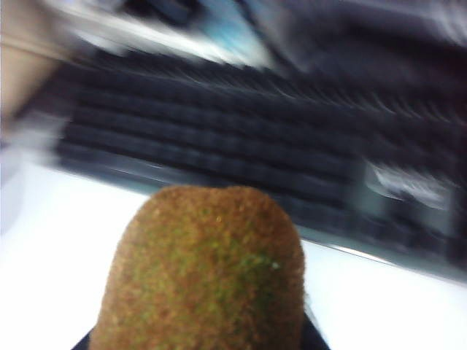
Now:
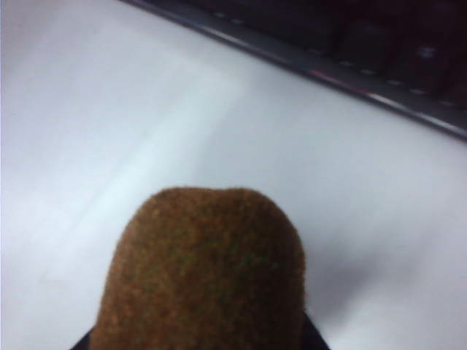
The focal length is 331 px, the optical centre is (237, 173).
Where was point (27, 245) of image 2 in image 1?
out of view
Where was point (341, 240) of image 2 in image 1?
hidden
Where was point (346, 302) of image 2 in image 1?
out of view
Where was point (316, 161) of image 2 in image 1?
hidden
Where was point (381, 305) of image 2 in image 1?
out of view
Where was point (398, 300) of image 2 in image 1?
out of view
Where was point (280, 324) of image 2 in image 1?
on the gripper
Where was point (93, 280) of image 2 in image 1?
out of view
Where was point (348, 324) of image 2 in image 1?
out of view
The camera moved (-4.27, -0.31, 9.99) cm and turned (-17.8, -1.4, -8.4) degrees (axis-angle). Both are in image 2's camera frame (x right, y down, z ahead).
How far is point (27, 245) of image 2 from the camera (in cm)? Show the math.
Same point in image 1: out of view, so can't triangulate
Estimated depth ≈ 20.3 cm
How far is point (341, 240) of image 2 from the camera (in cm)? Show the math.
Same point in image 1: hidden, so can't triangulate
Estimated depth ≈ 17.1 cm
